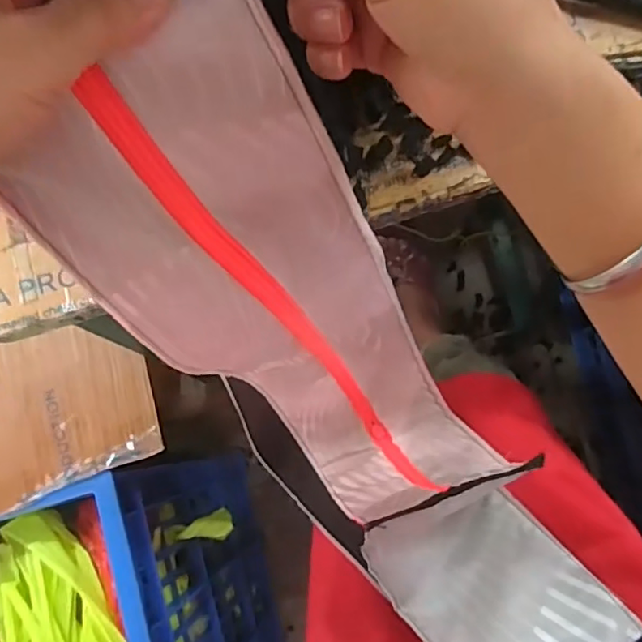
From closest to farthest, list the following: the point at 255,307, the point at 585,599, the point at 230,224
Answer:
the point at 230,224
the point at 255,307
the point at 585,599

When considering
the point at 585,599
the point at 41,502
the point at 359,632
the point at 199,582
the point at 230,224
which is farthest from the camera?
the point at 199,582

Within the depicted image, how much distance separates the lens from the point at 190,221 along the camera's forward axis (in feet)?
0.86

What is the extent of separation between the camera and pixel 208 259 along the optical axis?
0.28 m

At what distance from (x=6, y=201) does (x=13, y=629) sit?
617mm

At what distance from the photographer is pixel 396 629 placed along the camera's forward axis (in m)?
0.49

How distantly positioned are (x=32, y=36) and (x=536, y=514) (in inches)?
18.12

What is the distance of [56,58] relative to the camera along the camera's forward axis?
190 millimetres

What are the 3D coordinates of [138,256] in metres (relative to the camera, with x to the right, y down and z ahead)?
(-0.082, -0.028, 0.271)

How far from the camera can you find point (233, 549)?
0.87 m

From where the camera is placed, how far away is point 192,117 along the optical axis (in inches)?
9.24

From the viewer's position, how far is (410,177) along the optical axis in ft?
1.09

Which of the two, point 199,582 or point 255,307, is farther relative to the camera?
point 199,582

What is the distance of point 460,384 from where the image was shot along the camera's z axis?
54.6 cm

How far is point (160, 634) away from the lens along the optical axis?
59.8 centimetres

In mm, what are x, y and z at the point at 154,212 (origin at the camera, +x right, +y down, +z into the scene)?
(-71, -45, 258)

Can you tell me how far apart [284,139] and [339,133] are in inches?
3.75

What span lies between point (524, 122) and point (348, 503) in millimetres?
330

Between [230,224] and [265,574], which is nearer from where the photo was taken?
[230,224]

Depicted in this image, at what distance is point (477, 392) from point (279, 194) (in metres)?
0.34

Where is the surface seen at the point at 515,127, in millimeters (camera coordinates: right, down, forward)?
(69, -68, 213)

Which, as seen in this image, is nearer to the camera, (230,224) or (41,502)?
(230,224)

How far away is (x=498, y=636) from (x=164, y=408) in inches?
21.97
